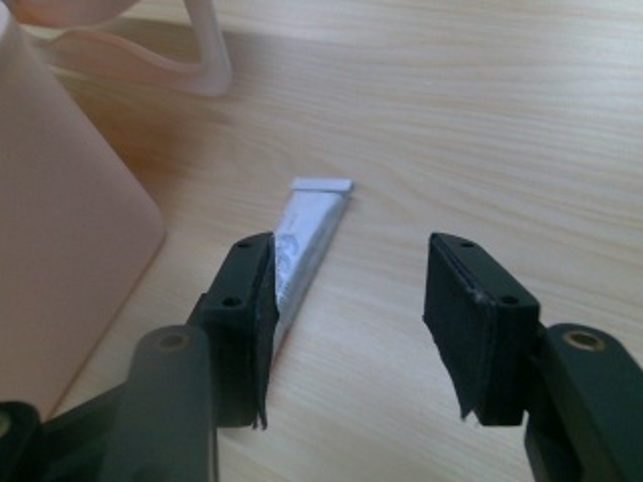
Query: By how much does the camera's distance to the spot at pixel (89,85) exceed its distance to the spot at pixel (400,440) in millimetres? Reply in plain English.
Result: That's about 149 millimeters.
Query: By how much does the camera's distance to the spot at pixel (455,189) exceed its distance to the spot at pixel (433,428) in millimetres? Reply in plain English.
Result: That's about 54 millimeters.
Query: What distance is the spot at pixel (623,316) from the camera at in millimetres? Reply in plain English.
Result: Looks like 188 millimeters.
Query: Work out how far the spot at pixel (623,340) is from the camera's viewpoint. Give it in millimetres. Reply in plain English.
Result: The spot at pixel (623,340) sits about 184 millimeters away.
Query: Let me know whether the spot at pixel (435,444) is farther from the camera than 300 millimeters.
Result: No.
